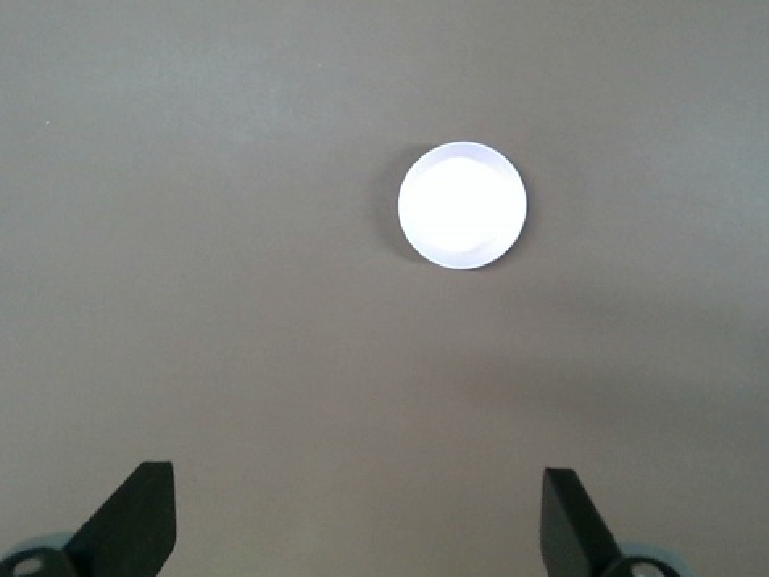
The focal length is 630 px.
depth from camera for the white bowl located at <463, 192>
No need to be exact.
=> About 0.62 m
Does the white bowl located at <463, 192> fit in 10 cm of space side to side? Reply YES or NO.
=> NO
